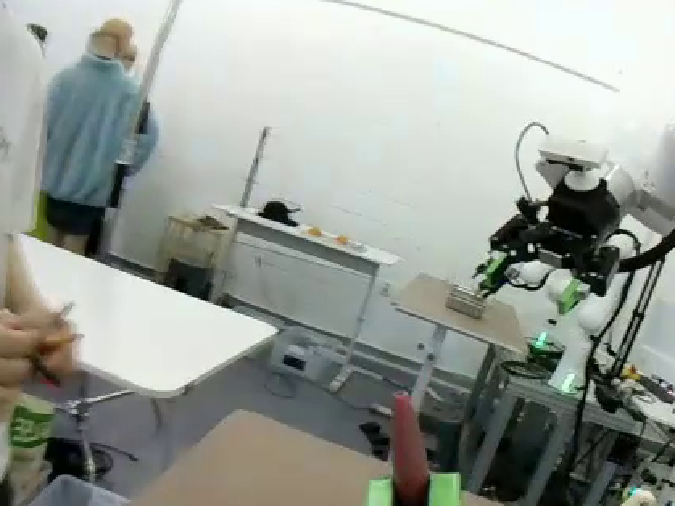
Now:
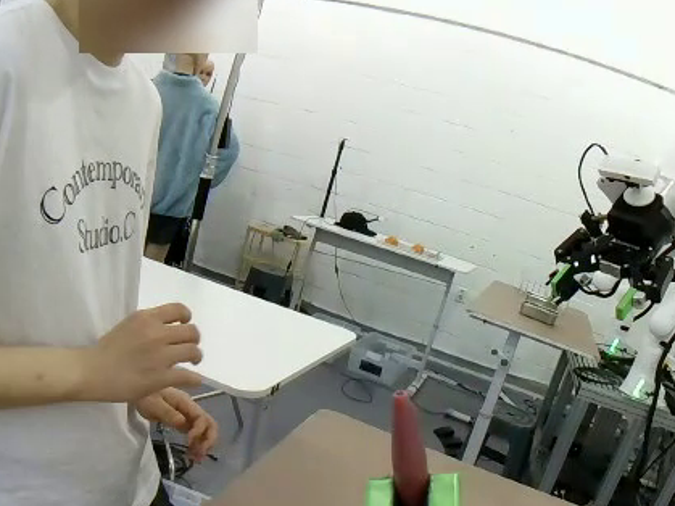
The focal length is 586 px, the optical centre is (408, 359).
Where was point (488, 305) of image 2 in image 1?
[414, 298]
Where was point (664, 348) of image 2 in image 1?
[594, 342]
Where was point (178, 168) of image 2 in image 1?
[96, 156]
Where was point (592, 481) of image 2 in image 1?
[521, 476]
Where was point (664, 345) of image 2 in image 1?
[594, 339]
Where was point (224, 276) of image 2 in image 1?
[144, 268]
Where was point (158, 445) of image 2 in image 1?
[75, 445]
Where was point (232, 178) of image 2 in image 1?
[152, 166]
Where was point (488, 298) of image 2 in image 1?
[414, 291]
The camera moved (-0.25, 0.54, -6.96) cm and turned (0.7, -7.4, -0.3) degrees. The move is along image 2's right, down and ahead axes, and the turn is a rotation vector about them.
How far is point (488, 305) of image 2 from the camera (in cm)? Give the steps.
Match in image 1: (414, 298)
Lens distortion: small
With the camera's turn undone = (414, 298) rotated by (-0.7, 7.4, 0.3) degrees = (490, 305)
Shift in x = 490 - 488 = 2 px, too small to triangulate
Depth ≈ 262.4 cm
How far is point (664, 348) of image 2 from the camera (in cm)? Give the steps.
Match in image 1: (594, 342)
Lens distortion: too large to triangulate
Depth ≈ 232.1 cm
